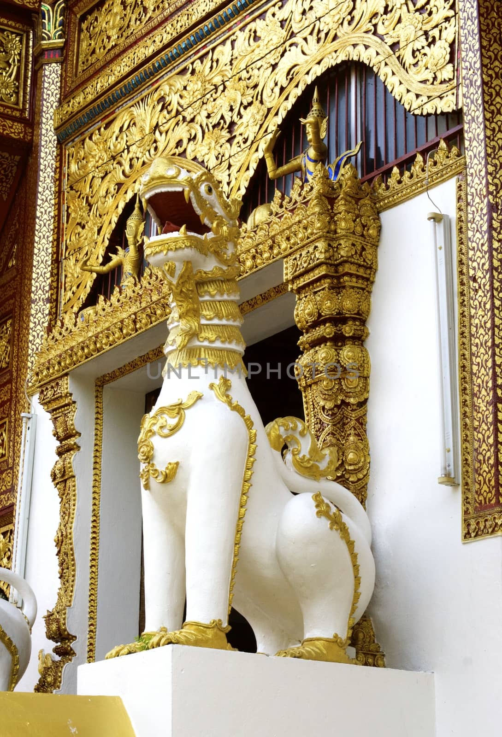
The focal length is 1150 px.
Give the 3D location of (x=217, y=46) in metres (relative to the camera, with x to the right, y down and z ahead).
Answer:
(-0.16, -1.50, 5.37)

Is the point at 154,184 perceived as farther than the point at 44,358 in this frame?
No

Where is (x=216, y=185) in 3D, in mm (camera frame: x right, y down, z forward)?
(-111, -589, 3717)

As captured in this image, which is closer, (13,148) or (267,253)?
(267,253)

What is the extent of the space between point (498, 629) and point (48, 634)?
8.89ft

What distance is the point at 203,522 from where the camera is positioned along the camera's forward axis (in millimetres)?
3307

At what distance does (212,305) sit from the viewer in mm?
3625

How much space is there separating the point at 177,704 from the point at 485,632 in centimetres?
98

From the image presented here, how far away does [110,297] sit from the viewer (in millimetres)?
5562

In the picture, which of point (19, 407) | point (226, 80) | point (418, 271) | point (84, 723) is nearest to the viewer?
point (84, 723)

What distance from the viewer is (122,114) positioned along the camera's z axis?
5.93 meters

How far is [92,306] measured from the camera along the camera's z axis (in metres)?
5.75

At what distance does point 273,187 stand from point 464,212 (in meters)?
1.24

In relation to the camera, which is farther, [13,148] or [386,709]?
[13,148]

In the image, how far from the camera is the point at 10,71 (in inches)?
273

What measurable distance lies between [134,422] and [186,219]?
2.45m

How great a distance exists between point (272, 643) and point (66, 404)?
239 cm

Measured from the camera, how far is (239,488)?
133 inches

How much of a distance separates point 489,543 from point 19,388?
3657 mm

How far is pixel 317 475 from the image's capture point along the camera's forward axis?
3.73m

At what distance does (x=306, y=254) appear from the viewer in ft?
13.8

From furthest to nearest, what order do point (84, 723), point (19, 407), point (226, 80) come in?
point (19, 407), point (226, 80), point (84, 723)

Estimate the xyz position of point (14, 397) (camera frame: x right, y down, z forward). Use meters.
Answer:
(-1.34, 0.17, 6.54)
